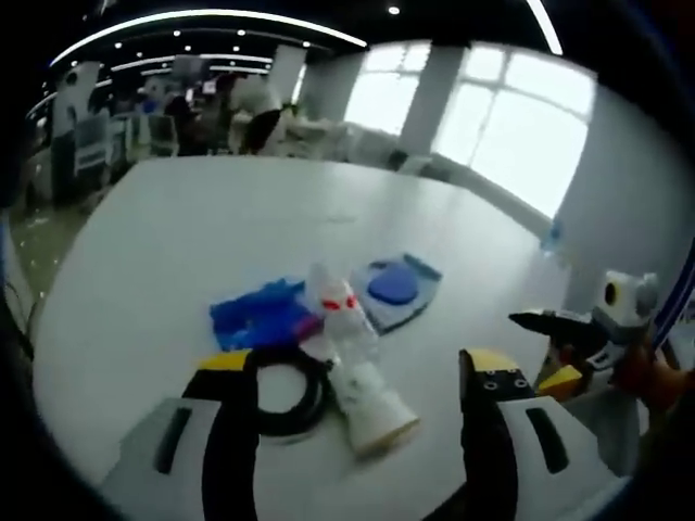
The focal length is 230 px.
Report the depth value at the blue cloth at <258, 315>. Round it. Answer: 26 centimetres
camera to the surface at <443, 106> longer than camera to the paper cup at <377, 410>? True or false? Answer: true
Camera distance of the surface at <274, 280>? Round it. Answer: 34 centimetres
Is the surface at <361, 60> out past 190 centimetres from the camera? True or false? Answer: true
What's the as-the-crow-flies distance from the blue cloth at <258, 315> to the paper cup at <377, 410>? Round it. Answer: 17 centimetres
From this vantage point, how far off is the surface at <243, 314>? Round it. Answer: 24 centimetres
